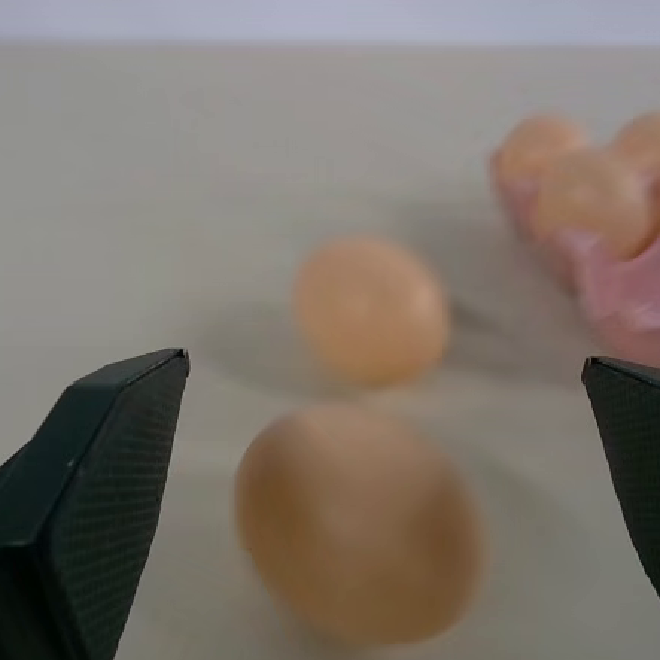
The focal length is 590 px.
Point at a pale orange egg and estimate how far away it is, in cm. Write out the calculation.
Position in the image: (590, 192)
Opposite edges: (541, 187), (655, 214)
Apparent size = √((655 − 541)² + (214 − 187)²) = 117 px
Real size ≈ 3.9 cm
Distance = focal length × real size / apparent size = 590 × 3.9 / 117 = 19.7 cm
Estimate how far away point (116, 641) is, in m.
0.07
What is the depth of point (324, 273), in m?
0.16
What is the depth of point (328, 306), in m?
0.16
